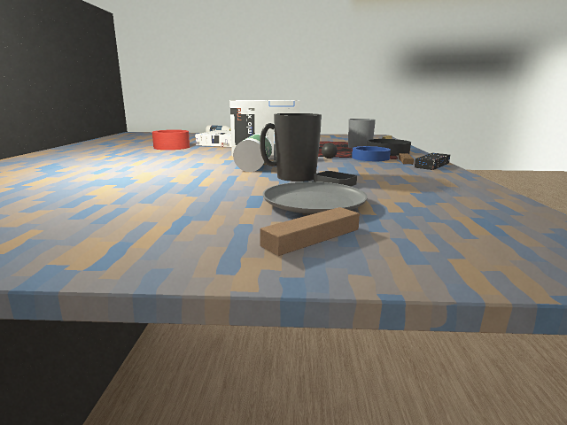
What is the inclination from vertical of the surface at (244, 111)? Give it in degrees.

0°.

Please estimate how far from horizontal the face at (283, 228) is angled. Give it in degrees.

0°.

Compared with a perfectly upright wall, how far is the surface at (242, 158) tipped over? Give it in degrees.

0°.

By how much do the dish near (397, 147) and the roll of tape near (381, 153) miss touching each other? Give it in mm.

23 mm.

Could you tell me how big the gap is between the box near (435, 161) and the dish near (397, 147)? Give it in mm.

93 mm.

